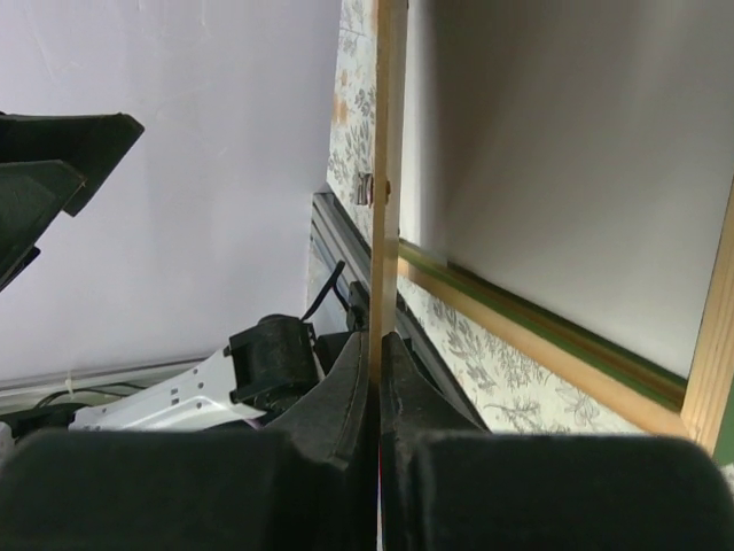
**Question:** Distance of the plain white sheet located at (575, 150) from the lens? Answer in centimetres.
**Answer:** approx. 24.0 centimeters

**Question:** The spot at (569, 169) and the spot at (473, 117): which of them is farther from the lens?
**Answer:** the spot at (473, 117)

**Question:** From the camera's point of view, is the spot at (132, 75) more than 100 centimeters away? (yes/no)
**Answer:** no

**Question:** Tell me the distance between the camera and the spot at (268, 378). Answer in centimetres.
**Answer:** approx. 44.7 centimeters

**Question:** Compute the depth of the spot at (496, 38) in camera coordinates. Answer in centimetres.
**Answer:** approx. 30.1 centimeters

**Question:** From the camera's point of view, is the spot at (609, 75) more than 30 centimeters away? (yes/no)
**Answer:** no

**Question:** How far into the scene is the spot at (720, 441), counting from the camera? Answer in centimetres.
**Answer:** approx. 17.6 centimeters

**Question:** The spot at (609, 75) from the plain white sheet located at (575, 150), distance? Answer in centimetres.
**Answer:** approx. 3.7 centimeters

